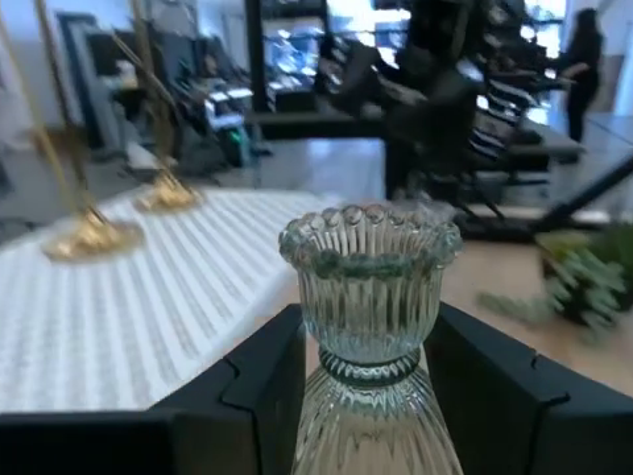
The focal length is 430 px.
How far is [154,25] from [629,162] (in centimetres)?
477.6

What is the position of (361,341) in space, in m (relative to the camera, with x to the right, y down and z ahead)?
(0.010, 0.022, 0.092)

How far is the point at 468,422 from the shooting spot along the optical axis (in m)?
0.08

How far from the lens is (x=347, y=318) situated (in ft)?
0.29

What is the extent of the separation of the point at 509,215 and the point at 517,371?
26.74 inches

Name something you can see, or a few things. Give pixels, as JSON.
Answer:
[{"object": "fluted cup", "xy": [372, 257]}]

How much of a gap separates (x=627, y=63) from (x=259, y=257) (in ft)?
17.42

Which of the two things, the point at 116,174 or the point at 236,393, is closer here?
the point at 236,393

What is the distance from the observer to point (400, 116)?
0.29m

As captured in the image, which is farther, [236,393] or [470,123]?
[470,123]

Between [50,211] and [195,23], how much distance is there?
7.987 ft

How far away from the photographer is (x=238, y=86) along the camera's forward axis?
188.61 inches

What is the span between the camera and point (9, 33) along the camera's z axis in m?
4.50

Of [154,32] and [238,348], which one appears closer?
[238,348]

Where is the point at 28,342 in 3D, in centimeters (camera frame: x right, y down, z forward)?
(-13.3, 4.9, 19.7)

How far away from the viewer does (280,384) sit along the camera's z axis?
73 mm

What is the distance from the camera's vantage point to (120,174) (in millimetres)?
4437

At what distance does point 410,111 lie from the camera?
0.952 ft
